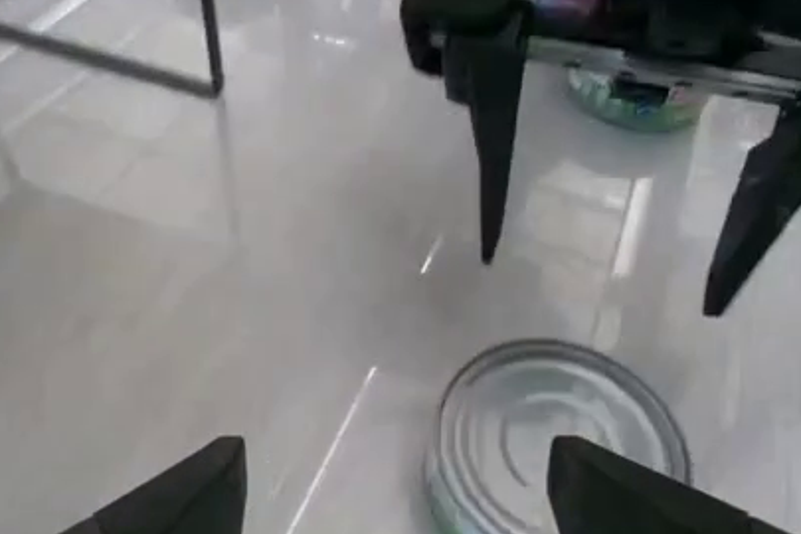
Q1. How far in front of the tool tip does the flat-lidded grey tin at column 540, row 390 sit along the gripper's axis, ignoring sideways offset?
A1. About 11.0 centimetres.

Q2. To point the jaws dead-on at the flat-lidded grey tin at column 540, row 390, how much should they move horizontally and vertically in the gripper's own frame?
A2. Right: 5.9 centimetres and down: 3.4 centimetres.

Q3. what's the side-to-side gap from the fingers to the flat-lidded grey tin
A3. Right: 5.9 centimetres.

